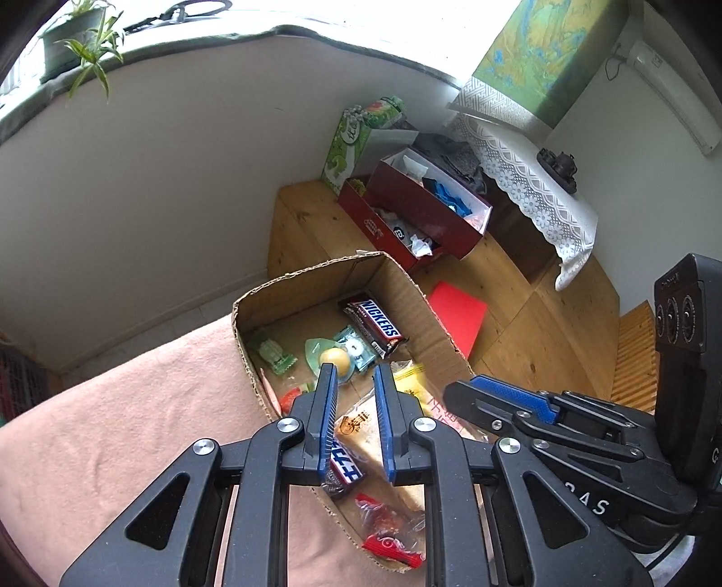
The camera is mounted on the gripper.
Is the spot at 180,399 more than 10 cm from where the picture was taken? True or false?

true

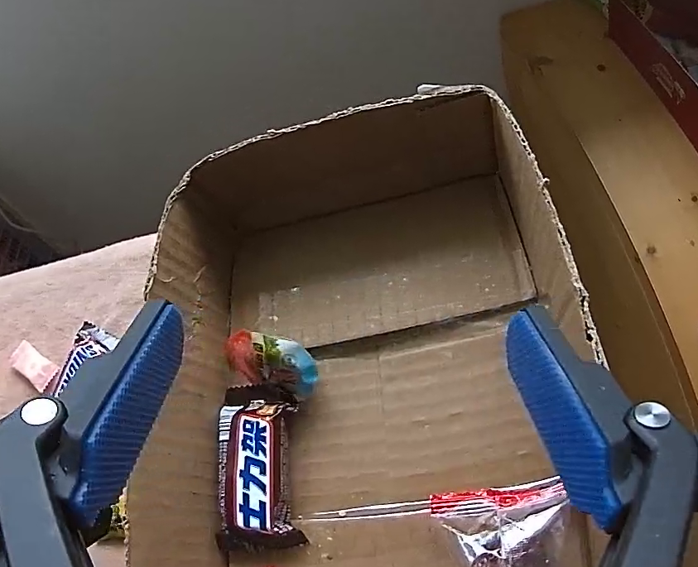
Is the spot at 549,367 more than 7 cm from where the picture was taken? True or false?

true

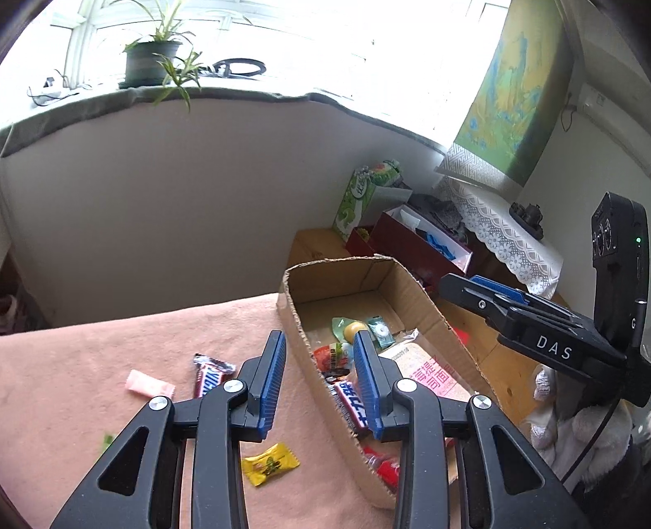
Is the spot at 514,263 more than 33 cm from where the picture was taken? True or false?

true

